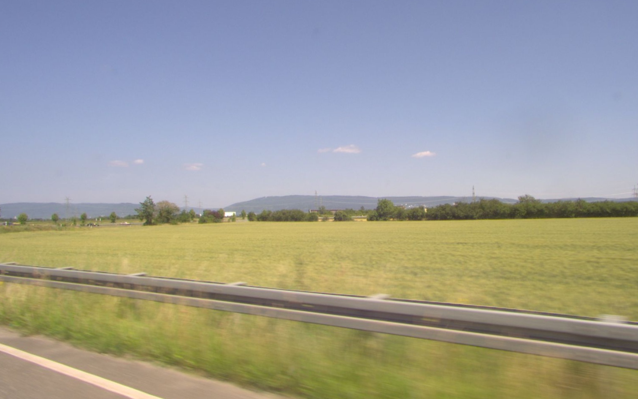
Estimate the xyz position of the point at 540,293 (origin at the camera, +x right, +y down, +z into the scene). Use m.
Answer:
(6.16, 2.50, 10.93)

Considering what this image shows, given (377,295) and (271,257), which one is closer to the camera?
(377,295)

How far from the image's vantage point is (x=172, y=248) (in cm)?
3621

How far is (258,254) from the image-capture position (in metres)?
27.1

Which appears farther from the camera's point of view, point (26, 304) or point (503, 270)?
point (503, 270)

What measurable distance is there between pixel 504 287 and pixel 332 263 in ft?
32.8

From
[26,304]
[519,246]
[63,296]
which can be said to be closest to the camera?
[63,296]

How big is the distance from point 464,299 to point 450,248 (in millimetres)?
19074

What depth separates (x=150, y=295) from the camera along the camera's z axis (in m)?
5.52

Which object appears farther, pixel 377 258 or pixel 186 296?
pixel 377 258

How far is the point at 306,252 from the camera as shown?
88.7 feet

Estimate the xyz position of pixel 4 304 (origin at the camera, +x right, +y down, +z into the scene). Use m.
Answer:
(-4.81, 1.56, 6.75)

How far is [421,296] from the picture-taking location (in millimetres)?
10876

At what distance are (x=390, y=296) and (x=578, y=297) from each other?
5021mm

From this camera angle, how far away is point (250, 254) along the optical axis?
90.1ft

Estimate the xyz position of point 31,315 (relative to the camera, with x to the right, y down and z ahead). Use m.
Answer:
(-4.03, 1.58, 6.14)

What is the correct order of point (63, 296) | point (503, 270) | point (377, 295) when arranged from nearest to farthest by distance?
point (63, 296) → point (377, 295) → point (503, 270)

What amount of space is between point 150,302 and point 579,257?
21.1 meters

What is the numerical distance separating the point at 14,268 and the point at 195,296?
176 inches

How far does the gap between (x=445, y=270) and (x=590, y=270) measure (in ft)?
19.1

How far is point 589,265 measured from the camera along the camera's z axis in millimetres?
17496

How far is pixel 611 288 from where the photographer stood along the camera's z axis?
1248 cm

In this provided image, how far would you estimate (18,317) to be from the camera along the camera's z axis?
20.7 feet
